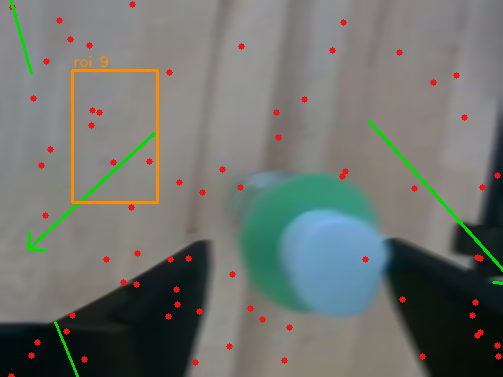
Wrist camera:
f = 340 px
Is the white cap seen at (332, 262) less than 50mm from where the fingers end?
Yes

